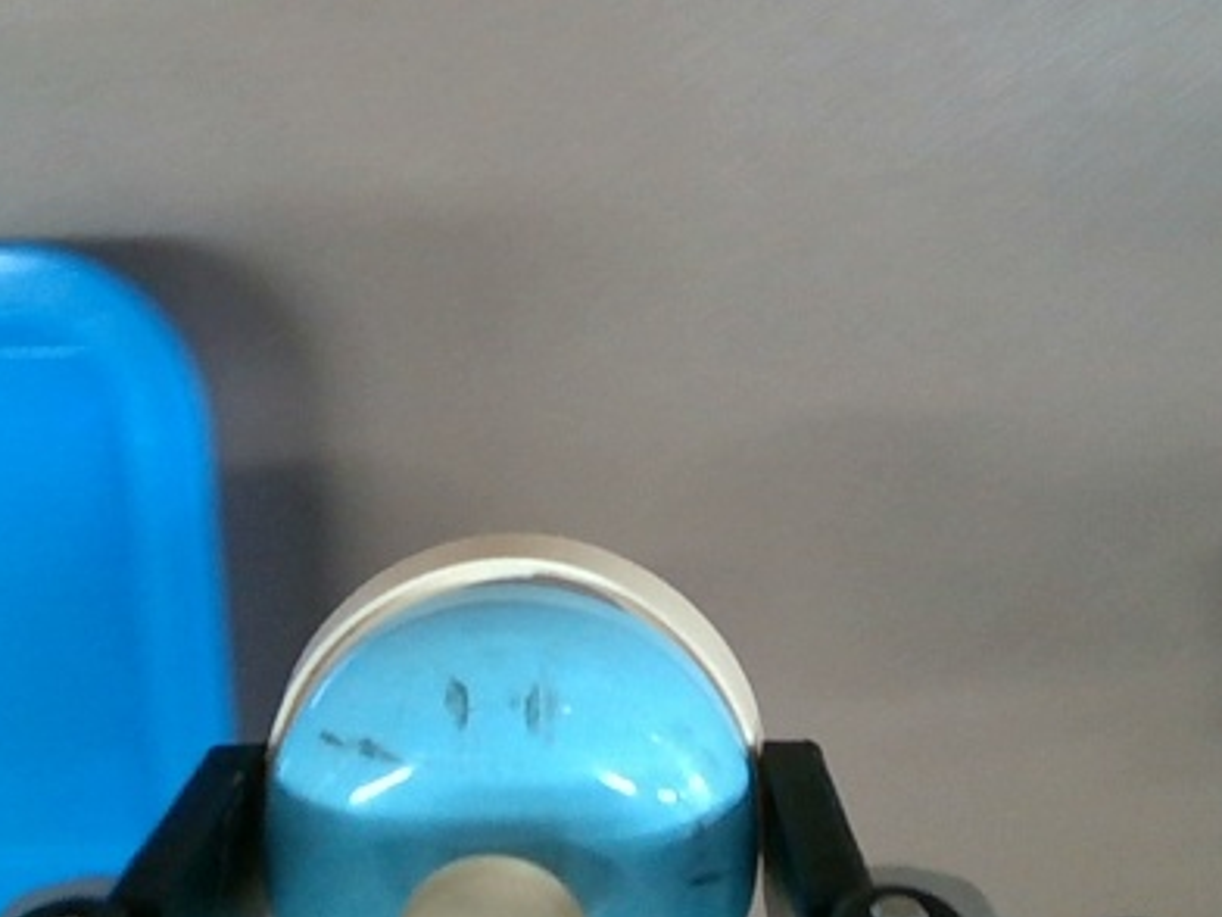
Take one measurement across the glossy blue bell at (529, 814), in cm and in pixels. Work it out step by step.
Actual size ~ 5.5 cm
Edge pixels: (270, 807), (756, 821)
Apparent size = sqrt((756 - 270)**2 + (821 - 807)**2) = 486 px
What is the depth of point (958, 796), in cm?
27.4
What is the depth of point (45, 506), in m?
0.26
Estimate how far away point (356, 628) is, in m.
0.15
